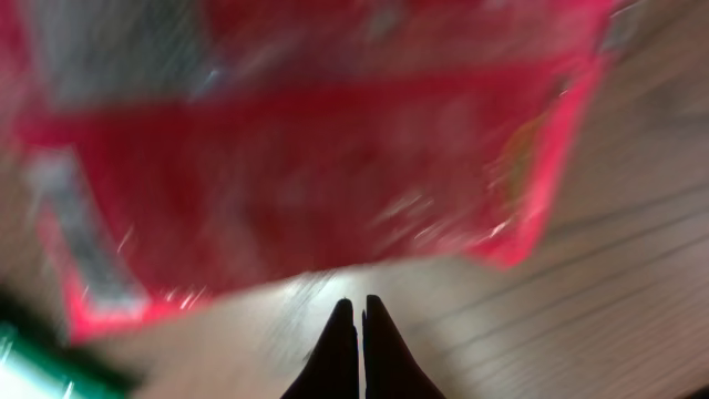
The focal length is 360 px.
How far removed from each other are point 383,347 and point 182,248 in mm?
77

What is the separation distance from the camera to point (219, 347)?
13.7 centimetres

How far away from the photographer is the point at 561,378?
0.590 feet

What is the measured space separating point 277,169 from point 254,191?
0.40 inches

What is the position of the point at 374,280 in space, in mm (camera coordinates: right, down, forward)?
(9, 32, 138)

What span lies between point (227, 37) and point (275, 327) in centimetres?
10.2

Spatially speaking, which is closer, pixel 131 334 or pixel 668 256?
pixel 131 334

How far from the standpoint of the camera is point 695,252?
0.528 feet

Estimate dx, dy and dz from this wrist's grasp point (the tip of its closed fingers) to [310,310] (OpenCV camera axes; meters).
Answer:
(-0.015, 0.008, 0.043)

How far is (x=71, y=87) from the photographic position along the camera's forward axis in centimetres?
9.3

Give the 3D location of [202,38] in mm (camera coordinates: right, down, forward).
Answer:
(-39, -42, 94)

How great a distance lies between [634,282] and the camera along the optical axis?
16.2 centimetres

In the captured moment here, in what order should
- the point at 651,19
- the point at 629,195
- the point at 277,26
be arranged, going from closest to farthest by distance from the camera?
the point at 277,26 → the point at 651,19 → the point at 629,195

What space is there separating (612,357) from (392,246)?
0.472 ft

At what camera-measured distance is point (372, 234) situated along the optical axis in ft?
0.406

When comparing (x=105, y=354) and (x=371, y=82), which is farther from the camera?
(x=105, y=354)

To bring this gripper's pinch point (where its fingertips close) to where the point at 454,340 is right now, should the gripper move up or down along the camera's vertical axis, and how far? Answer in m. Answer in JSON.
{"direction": "down", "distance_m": 0.028}

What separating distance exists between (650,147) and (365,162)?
11.2 centimetres

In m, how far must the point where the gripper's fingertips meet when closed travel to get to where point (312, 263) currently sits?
0.035

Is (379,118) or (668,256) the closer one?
(379,118)

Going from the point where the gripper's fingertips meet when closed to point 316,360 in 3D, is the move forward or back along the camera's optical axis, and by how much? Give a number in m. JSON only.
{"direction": "back", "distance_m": 0.032}

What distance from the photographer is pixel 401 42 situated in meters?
0.101

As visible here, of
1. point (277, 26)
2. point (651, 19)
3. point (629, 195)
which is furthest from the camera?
point (629, 195)

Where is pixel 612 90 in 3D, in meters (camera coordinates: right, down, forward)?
(0.090, -0.037, 0.123)

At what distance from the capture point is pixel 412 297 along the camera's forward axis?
14.4cm

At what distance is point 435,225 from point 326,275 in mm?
44

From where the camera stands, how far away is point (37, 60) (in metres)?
0.091
